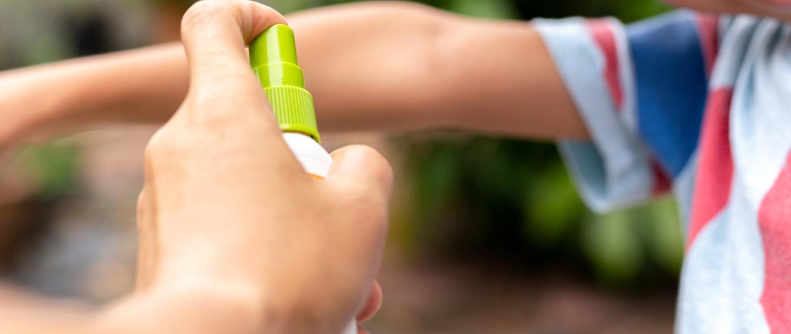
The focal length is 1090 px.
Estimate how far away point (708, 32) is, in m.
0.628
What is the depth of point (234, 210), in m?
0.367
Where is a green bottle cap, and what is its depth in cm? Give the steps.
Position in the image: (284, 80)
Edges: (265, 30), (318, 142)
Apparent span = sqrt((318 - 265)^2 + (142 - 30)^2) = 124 px
True span: about 4.8 cm
Distance from the camera = focal length * true span / apparent span = 1090 * 4.8 / 124 = 42.2 cm
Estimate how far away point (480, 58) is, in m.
0.628
